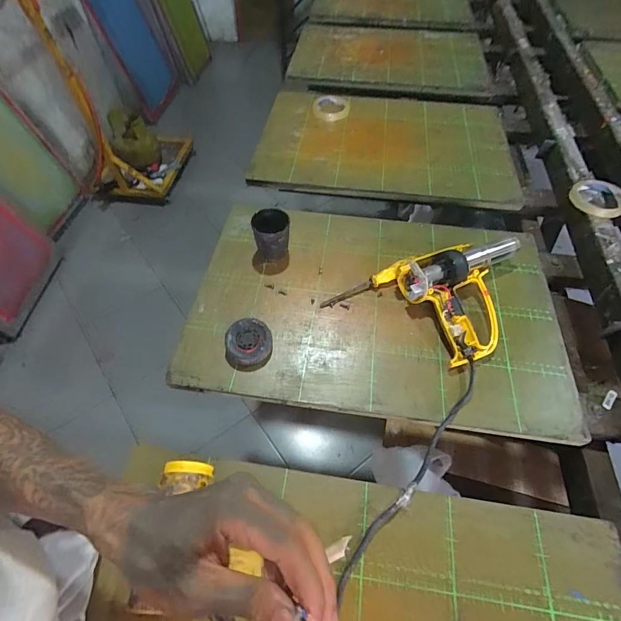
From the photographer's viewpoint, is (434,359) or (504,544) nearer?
(504,544)

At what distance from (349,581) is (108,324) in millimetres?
1696

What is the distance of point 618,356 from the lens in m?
0.565

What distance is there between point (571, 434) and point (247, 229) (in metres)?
0.606

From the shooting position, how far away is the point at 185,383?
0.536m

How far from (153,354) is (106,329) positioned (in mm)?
265

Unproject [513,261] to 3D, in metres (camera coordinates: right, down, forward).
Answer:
(0.375, -0.090, 0.679)

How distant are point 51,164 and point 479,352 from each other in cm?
203.7

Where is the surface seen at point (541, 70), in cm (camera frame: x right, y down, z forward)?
(64.1, -66.8, 102.3)

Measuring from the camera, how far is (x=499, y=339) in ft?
1.898

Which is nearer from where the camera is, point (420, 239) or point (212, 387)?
point (212, 387)

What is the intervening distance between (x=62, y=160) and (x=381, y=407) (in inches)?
80.32

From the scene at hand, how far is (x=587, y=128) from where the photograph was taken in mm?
1011

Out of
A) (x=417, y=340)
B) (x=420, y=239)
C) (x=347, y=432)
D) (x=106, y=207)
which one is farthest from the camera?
(x=106, y=207)

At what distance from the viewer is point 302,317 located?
602 millimetres

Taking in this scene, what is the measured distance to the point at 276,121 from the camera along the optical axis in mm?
967

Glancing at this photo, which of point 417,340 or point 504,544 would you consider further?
point 417,340

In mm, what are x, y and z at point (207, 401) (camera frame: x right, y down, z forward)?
(-442, 388, 1577)

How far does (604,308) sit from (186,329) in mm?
696

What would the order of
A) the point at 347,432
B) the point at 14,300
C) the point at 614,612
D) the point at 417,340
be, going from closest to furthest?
the point at 614,612
the point at 417,340
the point at 347,432
the point at 14,300

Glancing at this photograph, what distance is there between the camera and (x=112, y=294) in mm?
1800

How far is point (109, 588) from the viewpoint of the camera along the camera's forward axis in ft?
1.333

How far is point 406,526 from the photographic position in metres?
0.435
